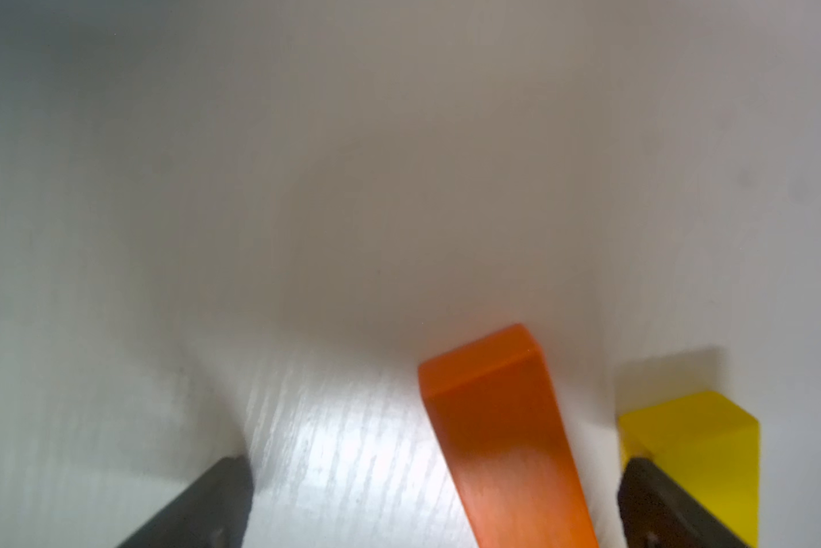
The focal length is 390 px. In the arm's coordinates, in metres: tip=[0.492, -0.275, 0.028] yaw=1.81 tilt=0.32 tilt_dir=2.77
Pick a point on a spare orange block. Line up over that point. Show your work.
Spare orange block: at (506, 453)
Where the gripper would land: (431, 456)
Gap right in the image ≈ 0.015 m
Gap up in the image ≈ 0.010 m
Image right, in the arm's axes = (cos(yaw), sin(yaw)) = (cos(1.81), sin(1.81)) = (-0.237, 0.972)
Image up, in the arm's axes = (-sin(yaw), cos(yaw)) = (-0.972, -0.237)
Move = gap right · image right + gap up · image up = 0.015 · (-0.237, 0.972) + 0.010 · (-0.972, -0.237) = (-0.013, 0.012) m
Target = tip + move = (0.492, -0.275) + (-0.013, 0.012) = (0.479, -0.263) m
Distance to move = √((-0.013)² + 0.012²) = 0.018 m
Already lined up (within 0.02 m)? 0.018 < 0.02, so yes
